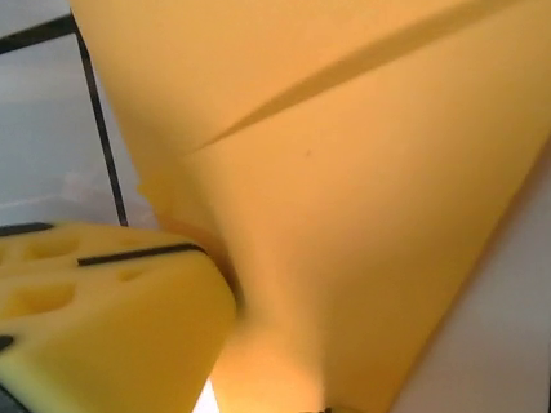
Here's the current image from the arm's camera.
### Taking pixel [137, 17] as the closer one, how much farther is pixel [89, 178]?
1.4 inches

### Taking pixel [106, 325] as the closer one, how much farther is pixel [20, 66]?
2.6 inches

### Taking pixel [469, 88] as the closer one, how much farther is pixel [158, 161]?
1.9 inches

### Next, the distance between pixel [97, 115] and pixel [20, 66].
1.5 inches

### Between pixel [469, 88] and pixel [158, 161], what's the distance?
2.6 inches

